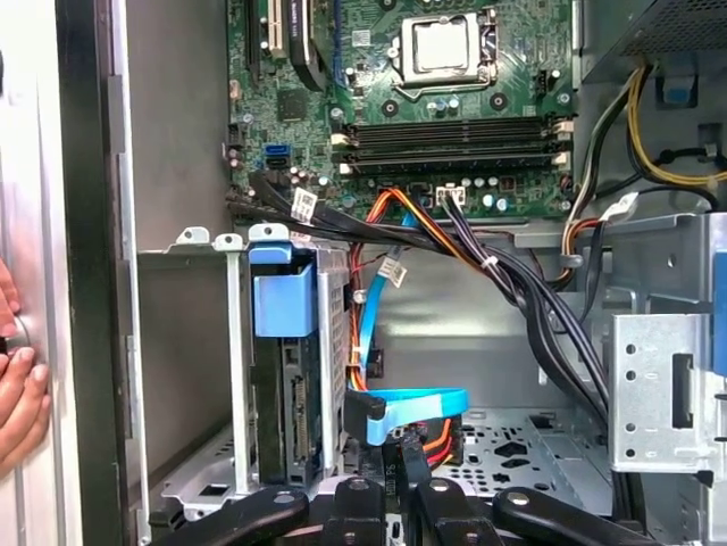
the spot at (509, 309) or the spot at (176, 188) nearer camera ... spot at (176, 188)
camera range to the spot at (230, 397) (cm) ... 32.8
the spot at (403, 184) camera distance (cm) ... 31.5
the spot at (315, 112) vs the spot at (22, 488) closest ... spot at (315, 112)
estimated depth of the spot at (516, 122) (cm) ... 30.2
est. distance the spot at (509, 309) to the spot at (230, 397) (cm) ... 21.5
